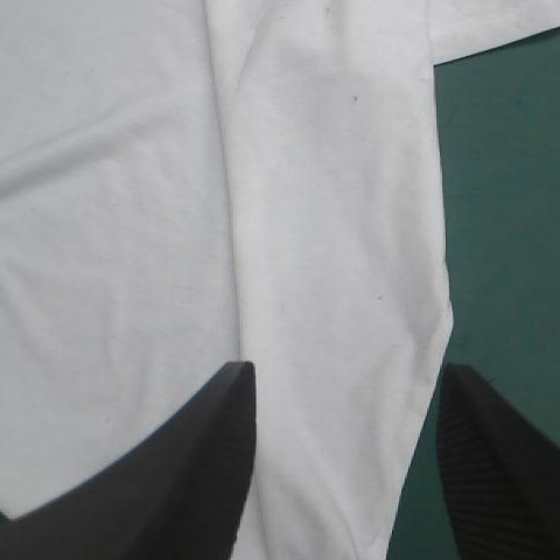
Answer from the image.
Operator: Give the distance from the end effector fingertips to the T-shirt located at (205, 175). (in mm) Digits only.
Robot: 231
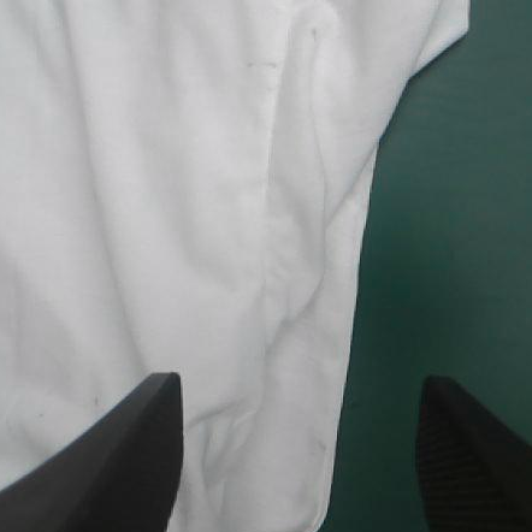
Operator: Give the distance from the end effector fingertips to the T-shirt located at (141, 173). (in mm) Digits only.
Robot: 137
